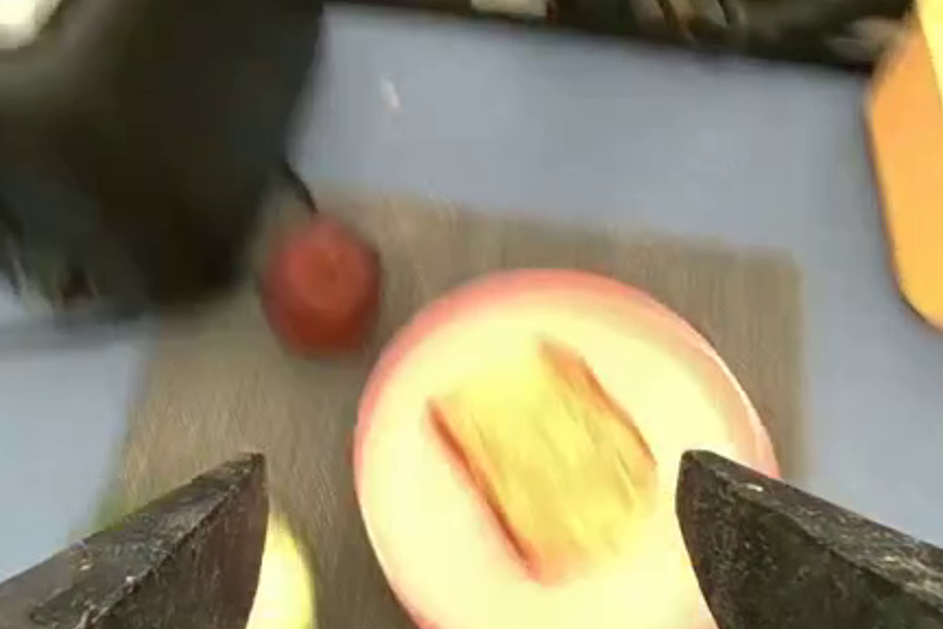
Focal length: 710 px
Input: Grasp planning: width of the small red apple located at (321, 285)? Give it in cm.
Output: Approximately 5.7 centimeters.
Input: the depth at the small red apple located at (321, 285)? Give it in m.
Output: 0.324 meters, roughly.
